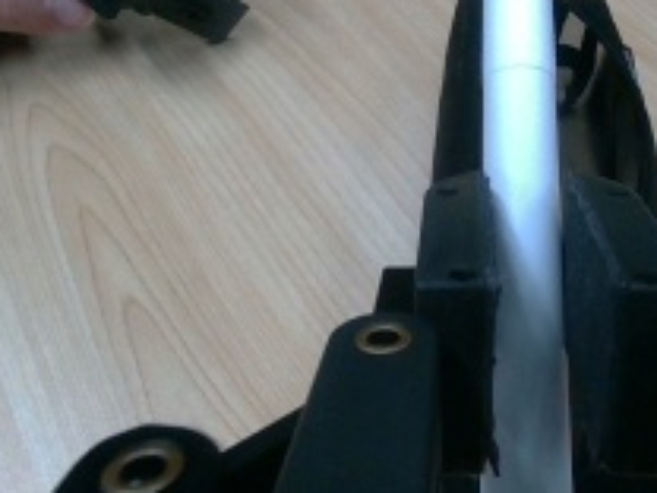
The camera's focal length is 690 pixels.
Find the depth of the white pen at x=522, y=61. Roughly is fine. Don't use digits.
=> One hundred sixteen millimetres
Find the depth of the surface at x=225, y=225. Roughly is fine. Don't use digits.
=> Two hundred ninety millimetres
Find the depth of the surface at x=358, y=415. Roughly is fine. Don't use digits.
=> Sixty-four millimetres
